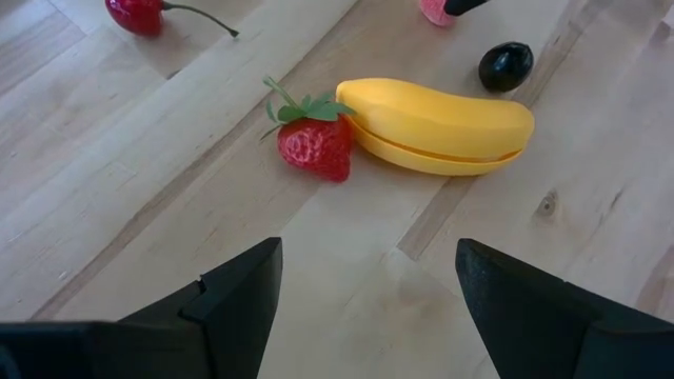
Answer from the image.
Question: in my own camera frame should I move up or down so I'm pointing straight at the strawberry at (314,142)
a: down
b: up
Answer: b

Question: Is the strawberry at (314,142) on the gripper's right or left side?
a: left
b: right
Answer: a

Question: Looking down the gripper's axis, how far ahead of the tips is the strawberry at (314,142)?
a: 0.052 m
b: 0.036 m
Answer: b

